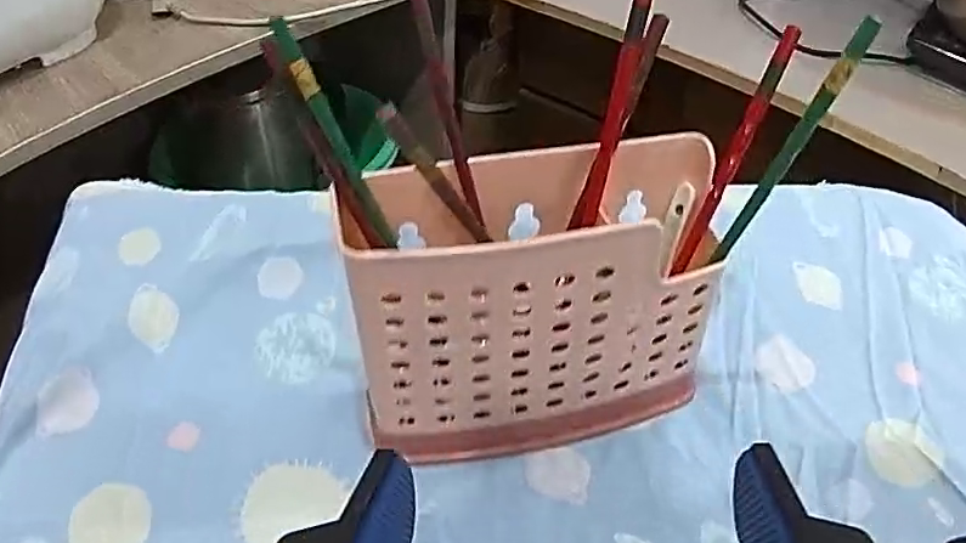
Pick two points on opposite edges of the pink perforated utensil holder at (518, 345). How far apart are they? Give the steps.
Actual span ≈ 17.5 cm
Edges: (357, 324), (719, 274)
Span in the image = √((719 - 357)² + (324 - 274)²) = 365 px
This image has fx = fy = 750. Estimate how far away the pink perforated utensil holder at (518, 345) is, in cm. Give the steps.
Depth = focal length · actual span / span in the image = 750 · 17.5 / 365 = 36.0 cm
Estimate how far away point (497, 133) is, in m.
1.134
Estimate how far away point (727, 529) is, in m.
0.365
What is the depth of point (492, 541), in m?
0.353
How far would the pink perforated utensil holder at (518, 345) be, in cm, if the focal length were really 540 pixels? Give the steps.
Depth = focal length · actual span / span in the image = 540 · 17.5 / 365 = 25.9 cm
